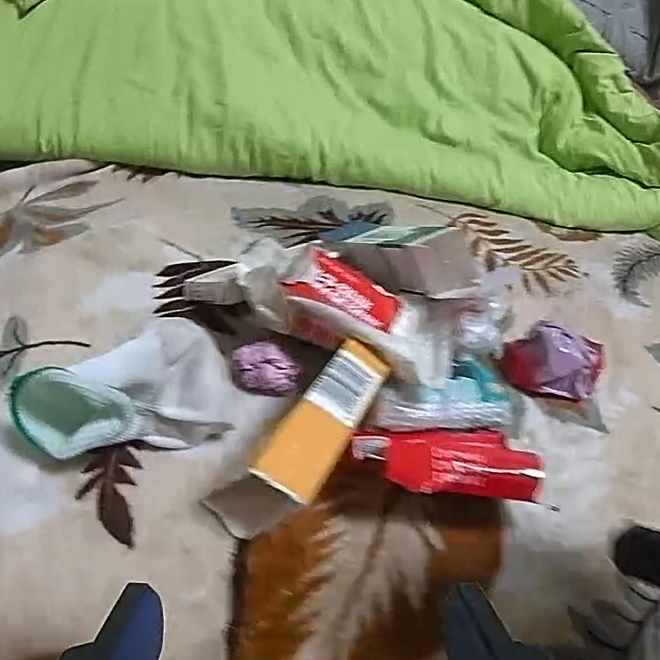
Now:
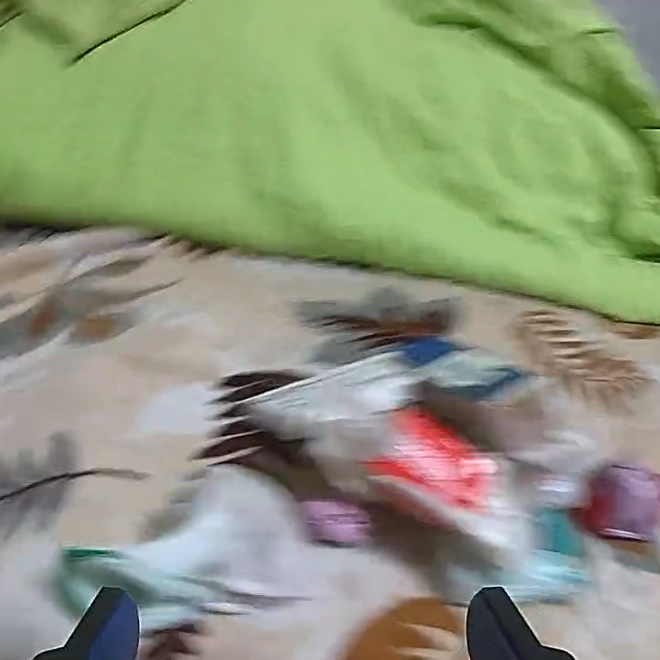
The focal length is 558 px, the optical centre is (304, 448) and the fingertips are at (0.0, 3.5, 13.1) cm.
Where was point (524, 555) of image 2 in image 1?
[446, 394]
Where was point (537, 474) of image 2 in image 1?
[457, 315]
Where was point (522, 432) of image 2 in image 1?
[440, 272]
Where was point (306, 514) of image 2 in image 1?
[239, 364]
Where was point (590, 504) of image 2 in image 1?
[516, 358]
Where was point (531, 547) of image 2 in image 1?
[453, 390]
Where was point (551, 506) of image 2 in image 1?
[472, 350]
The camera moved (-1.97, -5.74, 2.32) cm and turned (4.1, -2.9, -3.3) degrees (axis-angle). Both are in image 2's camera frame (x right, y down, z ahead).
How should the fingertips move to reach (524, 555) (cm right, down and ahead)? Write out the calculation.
In image 1: (446, 394)
Lens distortion: too large to triangulate
Depth ≈ 25.0 cm
Right of the camera ≈ 10.6 cm
Down from the camera ≈ 5.1 cm
Offset = (right, down, depth) - fingertips = (10.6, 5.1, 25.0) - (0.0, 3.5, 13.1) = (10.6, 1.6, 11.9) cm
Would the fingertips close on that exact spot? no
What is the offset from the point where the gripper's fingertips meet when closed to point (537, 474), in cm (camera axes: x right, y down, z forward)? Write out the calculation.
In image 1: (457, 315)
Lens distortion: large, but it has little effect on this depth
Without the rotation = (457, 315) rotated by (-4.1, 2.9, 3.3) degrees = (492, 365)
Parallax in y = 365 - 474 = -109 px
Pixels from centre = 365 - 448 = -83 px
Depth = (focal length × move down - pixels from centre × move ahead) / parallax = (558 × (-5.74) - (-83) × 2.32) / (-109) = (-3202.92 - (-192.56)) / (-109) = -3010.36 / (-109) = 27.6 cm
Right of the camera ≈ 12.3 cm
Down from the camera ≈ 1.3 cm
Offset = (right, down, depth) - fingertips = (12.3, 1.3, 27.6) - (0.0, 3.5, 13.1) = (12.3, -2.2, 14.5) cm
Would the fingertips close on that exact spot? no
